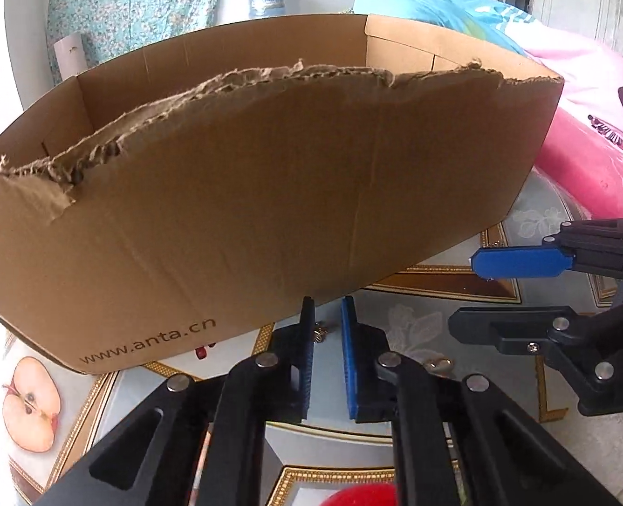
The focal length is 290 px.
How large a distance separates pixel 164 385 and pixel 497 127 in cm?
15.4

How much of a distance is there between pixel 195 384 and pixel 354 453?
0.234ft

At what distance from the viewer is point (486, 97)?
0.257 ft

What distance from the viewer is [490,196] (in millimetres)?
137

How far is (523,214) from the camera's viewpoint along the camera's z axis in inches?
7.03

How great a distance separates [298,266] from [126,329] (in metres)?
0.075

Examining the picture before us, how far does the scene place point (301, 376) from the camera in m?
0.078

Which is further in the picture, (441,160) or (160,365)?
(160,365)

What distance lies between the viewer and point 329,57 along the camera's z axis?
0.788 feet

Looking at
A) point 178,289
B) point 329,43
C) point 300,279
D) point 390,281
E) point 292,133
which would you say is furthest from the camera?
point 329,43

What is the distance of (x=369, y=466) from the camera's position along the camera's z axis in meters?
0.091

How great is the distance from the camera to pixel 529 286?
140 millimetres

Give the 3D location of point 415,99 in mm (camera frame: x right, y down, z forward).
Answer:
(30, -44, 70)

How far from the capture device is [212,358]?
125mm

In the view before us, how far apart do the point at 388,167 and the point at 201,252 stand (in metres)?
0.065

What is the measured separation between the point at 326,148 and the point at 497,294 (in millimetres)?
134

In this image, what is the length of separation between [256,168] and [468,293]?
132 millimetres

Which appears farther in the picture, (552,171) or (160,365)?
(552,171)

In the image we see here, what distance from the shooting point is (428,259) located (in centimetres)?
15.8

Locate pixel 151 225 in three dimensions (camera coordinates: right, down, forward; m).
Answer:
(-0.043, -0.007, 0.067)

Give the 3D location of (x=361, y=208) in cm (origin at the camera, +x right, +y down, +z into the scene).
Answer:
(1.8, -1.6, 9.8)

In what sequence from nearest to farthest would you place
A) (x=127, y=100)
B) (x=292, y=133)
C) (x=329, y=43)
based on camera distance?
1. (x=292, y=133)
2. (x=127, y=100)
3. (x=329, y=43)

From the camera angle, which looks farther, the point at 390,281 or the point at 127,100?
the point at 127,100
